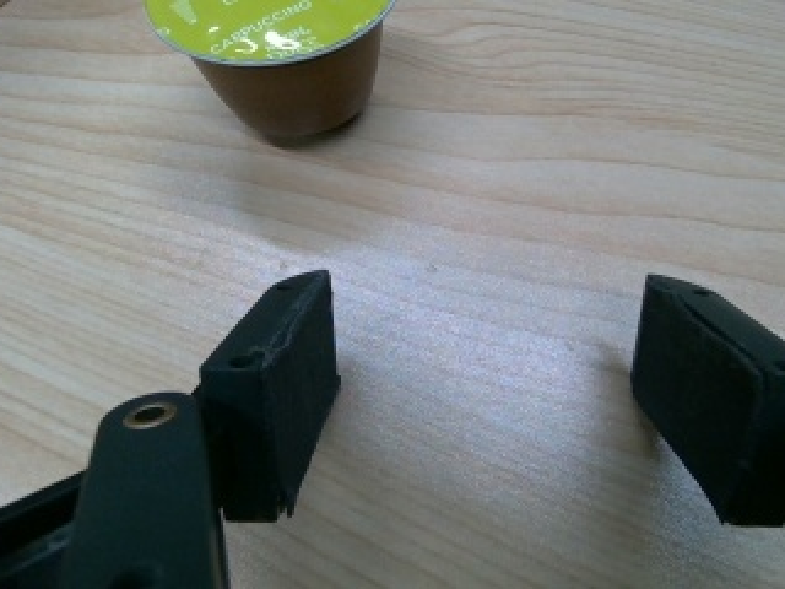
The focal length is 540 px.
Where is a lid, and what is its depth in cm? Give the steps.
Location: (229, 30)
Edge pixels: (158, 33), (364, 33)
Size in pixels = 364 - 158 = 206 px
Physical size: about 4.2 cm
Distance from the camera = focal length * physical size / size in pixels = 540 * 4.2 / 206 = 11.0 cm
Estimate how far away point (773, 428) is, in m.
0.063
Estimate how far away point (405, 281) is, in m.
0.119
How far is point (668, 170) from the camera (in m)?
0.135
